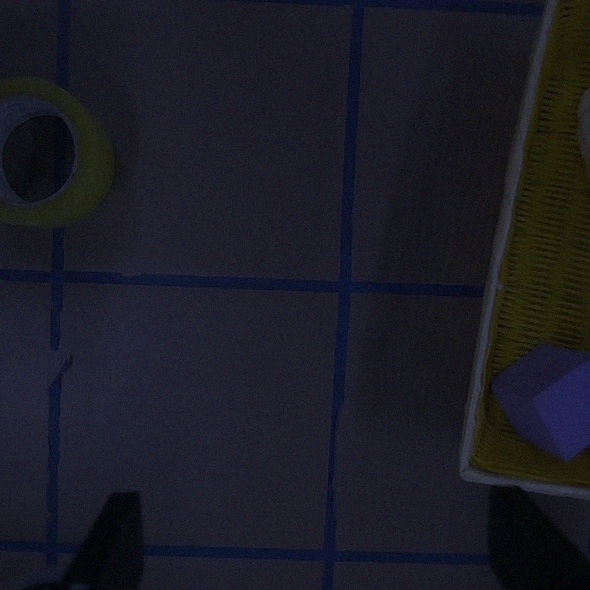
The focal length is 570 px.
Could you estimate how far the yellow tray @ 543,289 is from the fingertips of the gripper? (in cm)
39.7 cm
